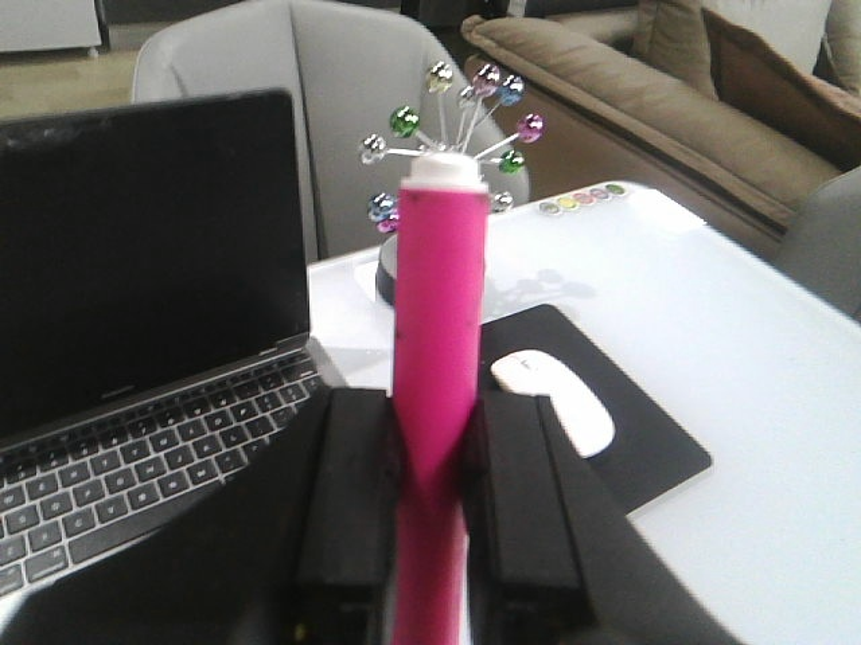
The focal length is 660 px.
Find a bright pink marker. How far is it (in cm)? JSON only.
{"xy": [444, 204], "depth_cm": 9.8}
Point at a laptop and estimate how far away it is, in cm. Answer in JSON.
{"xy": [159, 352], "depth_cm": 48.9}
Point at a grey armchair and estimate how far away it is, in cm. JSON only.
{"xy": [351, 63], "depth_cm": 78.3}
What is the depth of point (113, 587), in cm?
6.3
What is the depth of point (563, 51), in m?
1.43
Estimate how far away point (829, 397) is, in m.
0.60
